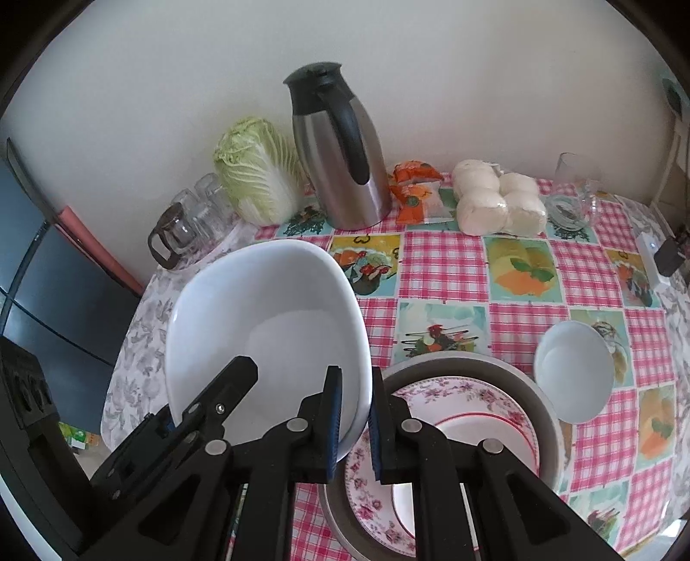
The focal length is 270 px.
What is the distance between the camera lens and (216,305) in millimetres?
144

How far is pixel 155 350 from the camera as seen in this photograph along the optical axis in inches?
16.73

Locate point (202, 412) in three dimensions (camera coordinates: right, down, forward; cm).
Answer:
(-6.9, 5.1, 10.2)

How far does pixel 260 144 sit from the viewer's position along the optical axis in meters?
0.341

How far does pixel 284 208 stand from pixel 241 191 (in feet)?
0.289

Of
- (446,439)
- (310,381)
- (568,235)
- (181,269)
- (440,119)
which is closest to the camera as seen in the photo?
(446,439)

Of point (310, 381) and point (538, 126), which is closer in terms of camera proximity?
point (310, 381)

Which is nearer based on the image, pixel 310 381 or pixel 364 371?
pixel 364 371

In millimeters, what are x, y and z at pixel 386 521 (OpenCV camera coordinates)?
(35, 206, 186)

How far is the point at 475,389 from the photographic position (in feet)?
0.733

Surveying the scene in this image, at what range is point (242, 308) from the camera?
156 mm

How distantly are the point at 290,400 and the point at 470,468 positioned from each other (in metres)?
0.115

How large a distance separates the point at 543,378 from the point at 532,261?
0.184 m

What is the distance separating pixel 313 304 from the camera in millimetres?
157

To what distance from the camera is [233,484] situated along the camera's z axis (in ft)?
0.197

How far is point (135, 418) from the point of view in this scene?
358mm

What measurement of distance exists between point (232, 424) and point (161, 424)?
0.048 metres

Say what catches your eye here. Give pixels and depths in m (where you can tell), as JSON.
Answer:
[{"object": "steel thermos jug", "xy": [340, 156]}, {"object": "red-ringed plate", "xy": [487, 431], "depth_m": 0.214}, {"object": "grey basin", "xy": [548, 414], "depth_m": 0.179}, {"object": "floral plate", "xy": [456, 396], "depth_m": 0.234}, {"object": "napa cabbage", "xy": [258, 172], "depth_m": 0.371}, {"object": "small white bowl", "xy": [573, 370]}]
